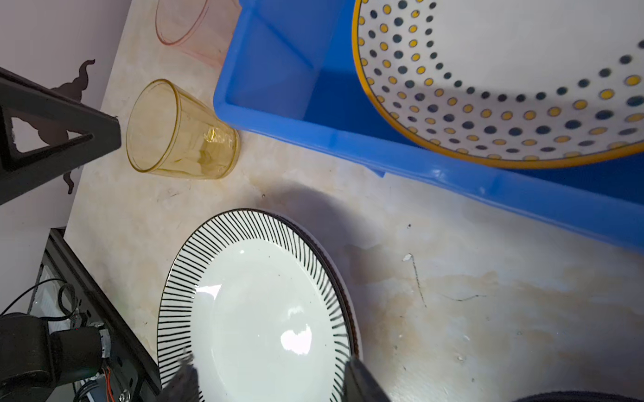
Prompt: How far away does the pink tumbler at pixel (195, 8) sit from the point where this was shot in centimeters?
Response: 25.6

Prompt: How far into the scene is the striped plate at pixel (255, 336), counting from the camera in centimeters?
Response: 28.5

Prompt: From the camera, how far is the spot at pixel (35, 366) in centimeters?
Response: 28.5

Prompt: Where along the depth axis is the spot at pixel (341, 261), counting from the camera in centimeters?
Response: 25.9

